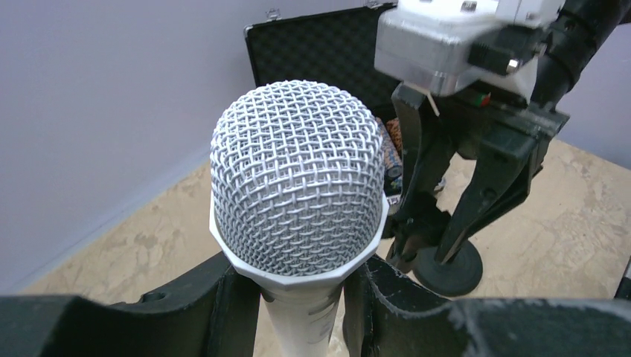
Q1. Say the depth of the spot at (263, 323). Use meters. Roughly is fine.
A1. 0.48 m

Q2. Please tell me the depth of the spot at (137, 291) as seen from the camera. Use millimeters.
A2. 518 mm

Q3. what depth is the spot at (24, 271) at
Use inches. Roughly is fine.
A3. 21 in

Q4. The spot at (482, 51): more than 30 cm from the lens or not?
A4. no

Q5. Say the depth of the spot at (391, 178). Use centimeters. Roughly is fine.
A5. 59 cm

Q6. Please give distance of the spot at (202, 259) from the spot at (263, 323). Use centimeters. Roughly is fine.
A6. 16 cm

